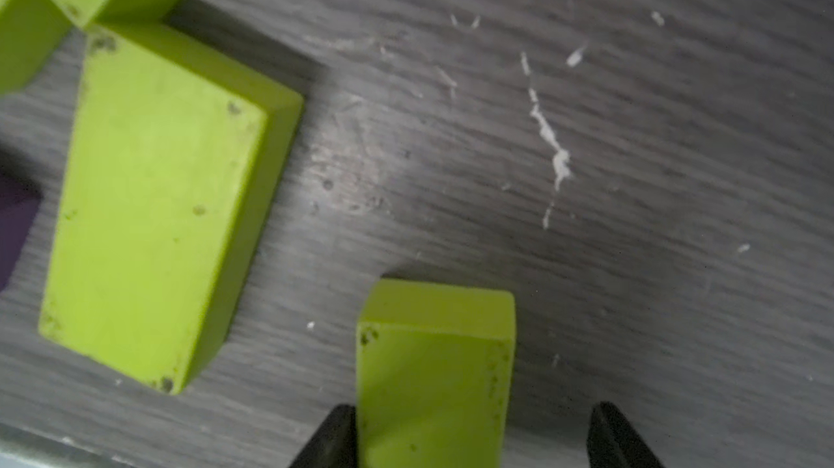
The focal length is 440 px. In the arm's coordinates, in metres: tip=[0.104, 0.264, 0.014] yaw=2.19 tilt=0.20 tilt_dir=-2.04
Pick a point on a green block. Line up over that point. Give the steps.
Green block: pixel (435, 355)
Spot straight below the gripper: (484, 424)
Error right in the picture ≈ -0.008 m
Error up in the picture ≈ 0.025 m
Picture right, in the arm's axes = (cos(yaw), sin(yaw)) = (cos(2.19), sin(2.19)) = (-0.580, 0.814)
Picture up, in the arm's axes = (-sin(yaw), cos(yaw)) = (-0.814, -0.580)
Move = error right × picture right + error up × picture up = -0.008 × (-0.580, 0.814) + 0.025 × (-0.814, -0.580) = (-0.016, -0.021) m
Goal = tip + move = (0.104, 0.264) + (-0.016, -0.021) = (0.088, 0.243) m
Length of the move = √((-0.016)² + (-0.021)²) = 0.026 m
Lined up before moving (within 0.02 m)? 0.026 ≥ 0.02, so no
